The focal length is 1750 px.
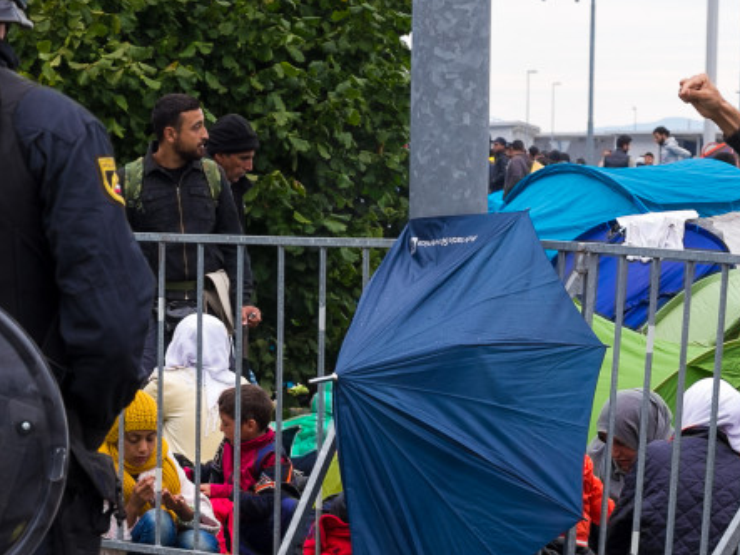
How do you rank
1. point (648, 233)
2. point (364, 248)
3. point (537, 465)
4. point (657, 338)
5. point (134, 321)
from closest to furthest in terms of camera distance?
point (134, 321)
point (537, 465)
point (364, 248)
point (657, 338)
point (648, 233)

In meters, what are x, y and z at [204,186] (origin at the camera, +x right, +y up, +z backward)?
(-0.77, 0.42, -8.09)

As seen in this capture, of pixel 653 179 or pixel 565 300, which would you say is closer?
pixel 565 300

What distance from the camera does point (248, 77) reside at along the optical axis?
8961mm

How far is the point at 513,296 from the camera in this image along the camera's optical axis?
529cm

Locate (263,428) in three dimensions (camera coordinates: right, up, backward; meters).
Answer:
(-0.43, -0.61, -7.03)

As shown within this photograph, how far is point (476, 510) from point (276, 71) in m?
4.17

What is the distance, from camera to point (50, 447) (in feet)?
10.0

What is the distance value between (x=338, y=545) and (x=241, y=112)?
3371 mm

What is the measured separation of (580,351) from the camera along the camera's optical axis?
518 centimetres

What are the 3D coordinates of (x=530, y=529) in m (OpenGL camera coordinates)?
(0.47, -0.74, -5.15)

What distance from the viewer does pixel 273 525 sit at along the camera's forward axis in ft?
22.1

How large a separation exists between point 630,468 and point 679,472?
0.48 metres

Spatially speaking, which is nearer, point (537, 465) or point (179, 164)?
point (537, 465)

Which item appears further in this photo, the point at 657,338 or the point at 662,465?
the point at 657,338

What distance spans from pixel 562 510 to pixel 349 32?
4.61 m

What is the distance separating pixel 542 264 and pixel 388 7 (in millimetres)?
4260

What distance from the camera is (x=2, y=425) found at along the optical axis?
3035 mm

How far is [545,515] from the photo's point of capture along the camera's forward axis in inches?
202

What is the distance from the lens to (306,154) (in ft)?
30.1

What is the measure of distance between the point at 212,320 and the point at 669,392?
1917mm

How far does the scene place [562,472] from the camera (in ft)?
16.9

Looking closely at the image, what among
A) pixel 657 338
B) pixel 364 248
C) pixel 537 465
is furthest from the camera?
pixel 657 338
